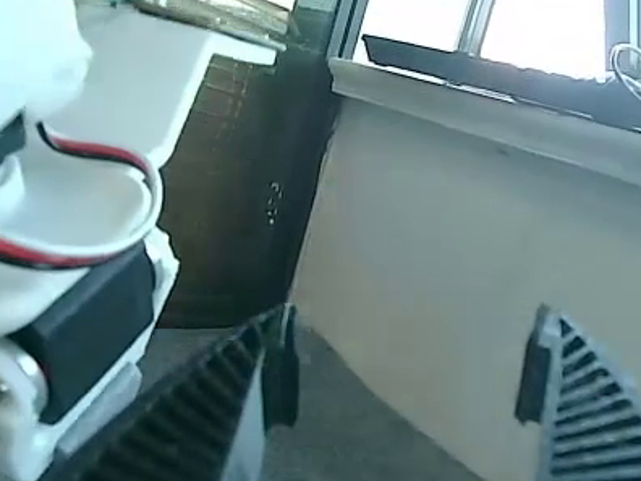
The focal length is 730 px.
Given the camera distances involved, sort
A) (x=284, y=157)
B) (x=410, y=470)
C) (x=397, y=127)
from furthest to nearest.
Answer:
(x=284, y=157) > (x=397, y=127) > (x=410, y=470)

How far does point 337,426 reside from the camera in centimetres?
56.2

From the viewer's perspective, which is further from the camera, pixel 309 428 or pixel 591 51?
pixel 591 51

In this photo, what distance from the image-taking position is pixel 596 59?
0.92 meters

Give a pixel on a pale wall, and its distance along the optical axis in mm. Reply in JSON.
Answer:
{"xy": [549, 269], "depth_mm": 502}

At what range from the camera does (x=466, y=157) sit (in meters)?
0.56

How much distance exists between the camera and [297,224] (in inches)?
29.19

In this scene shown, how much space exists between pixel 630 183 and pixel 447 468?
24.5 centimetres

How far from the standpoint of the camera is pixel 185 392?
0.344 ft

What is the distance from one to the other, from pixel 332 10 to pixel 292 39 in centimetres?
5.0

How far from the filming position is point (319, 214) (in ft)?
2.35

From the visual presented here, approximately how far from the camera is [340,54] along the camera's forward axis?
0.69 m

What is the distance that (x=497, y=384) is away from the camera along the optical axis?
539 millimetres

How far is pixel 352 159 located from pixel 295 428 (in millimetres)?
255

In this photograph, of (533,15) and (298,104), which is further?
(533,15)

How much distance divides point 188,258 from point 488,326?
11.99 inches

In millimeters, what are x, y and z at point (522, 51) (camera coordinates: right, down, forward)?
(240, -225, 847)

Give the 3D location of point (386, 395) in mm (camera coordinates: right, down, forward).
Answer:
(57, 133, 635)
